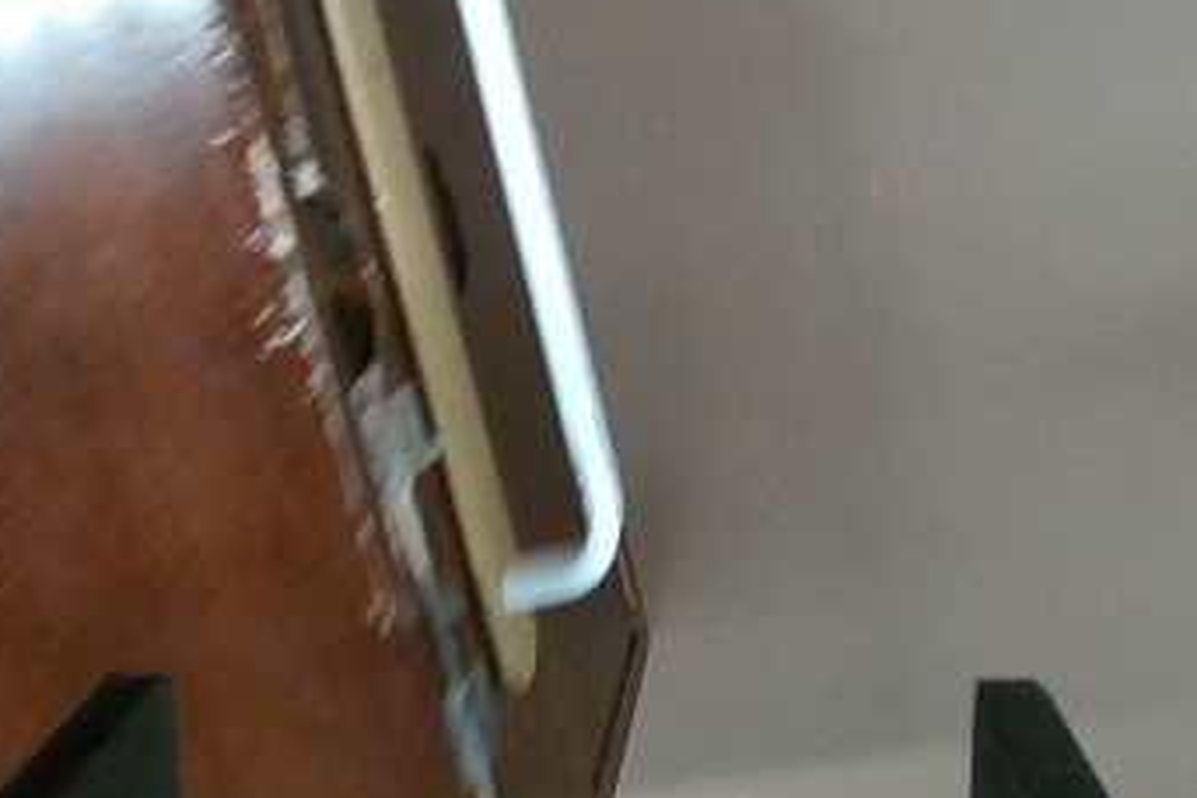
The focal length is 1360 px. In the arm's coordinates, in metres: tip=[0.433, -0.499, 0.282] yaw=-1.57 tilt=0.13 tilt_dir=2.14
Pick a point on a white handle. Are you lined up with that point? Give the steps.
White handle: pixel (544, 575)
Where the gripper would land: (726, 284)
Error right in the image ≈ -0.032 m
Error up in the image ≈ -0.036 m
Image right, in the arm's axes = (cos(yaw), sin(yaw)) = (cos(-1.57), sin(-1.57)) = (0.001, -1.000)
Image up, in the arm's axes = (-sin(yaw), cos(yaw)) = (1.000, 0.001)
Move = error right * image right + error up * image up = -0.032 * (0.001, -1.000) + (-0.036) * (1.000, 0.001) = (-0.036, 0.032) m
New position = tip + move = (0.433, -0.499) + (-0.036, 0.032) = (0.397, -0.467) m
Distance to move = sqrt((-0.036)^2 + 0.032^2) = 0.048 m
Lined up (within 0.02 m)? 0.048 >= 0.02, so no
